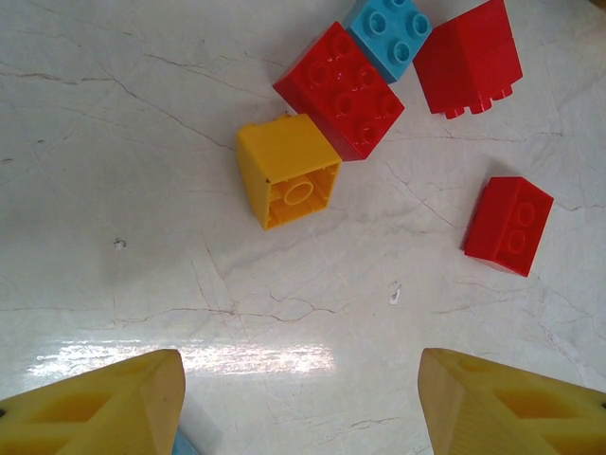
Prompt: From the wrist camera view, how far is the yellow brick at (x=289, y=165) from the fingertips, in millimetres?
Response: 73

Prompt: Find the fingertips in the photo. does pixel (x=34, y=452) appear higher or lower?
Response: lower

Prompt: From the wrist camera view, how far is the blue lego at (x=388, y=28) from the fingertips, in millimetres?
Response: 142

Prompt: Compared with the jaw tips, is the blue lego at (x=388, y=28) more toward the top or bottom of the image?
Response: top

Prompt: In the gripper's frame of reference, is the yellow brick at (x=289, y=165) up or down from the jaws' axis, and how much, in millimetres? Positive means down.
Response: -33

